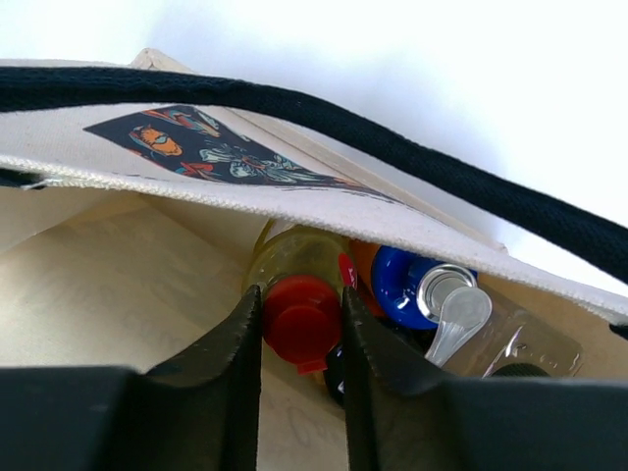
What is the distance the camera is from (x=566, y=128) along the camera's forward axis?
32.4 centimetres

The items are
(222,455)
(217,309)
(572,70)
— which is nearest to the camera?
(222,455)

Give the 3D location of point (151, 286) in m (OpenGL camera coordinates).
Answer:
(-0.089, -0.026, -0.210)

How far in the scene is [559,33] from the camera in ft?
1.015

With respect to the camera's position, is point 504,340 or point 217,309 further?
point 217,309

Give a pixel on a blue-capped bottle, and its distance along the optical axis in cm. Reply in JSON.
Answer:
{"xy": [397, 285], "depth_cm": 19.8}

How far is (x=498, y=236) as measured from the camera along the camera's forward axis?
338 mm

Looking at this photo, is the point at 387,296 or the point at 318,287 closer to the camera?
the point at 318,287

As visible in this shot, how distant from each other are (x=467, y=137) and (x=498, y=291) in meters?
0.174

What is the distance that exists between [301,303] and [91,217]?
174 millimetres

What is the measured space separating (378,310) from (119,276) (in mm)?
139

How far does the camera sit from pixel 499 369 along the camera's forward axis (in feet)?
0.580

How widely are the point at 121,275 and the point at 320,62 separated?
21.6 centimetres

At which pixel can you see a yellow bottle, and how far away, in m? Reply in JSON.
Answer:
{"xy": [286, 250], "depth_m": 0.166}

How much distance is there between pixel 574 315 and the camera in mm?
183

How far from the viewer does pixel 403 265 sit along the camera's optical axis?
0.198 metres

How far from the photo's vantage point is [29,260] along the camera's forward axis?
0.555 feet

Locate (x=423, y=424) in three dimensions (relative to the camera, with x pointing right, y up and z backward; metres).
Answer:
(0.011, -0.019, -0.039)

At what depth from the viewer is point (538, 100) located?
318 mm

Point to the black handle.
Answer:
(392, 162)
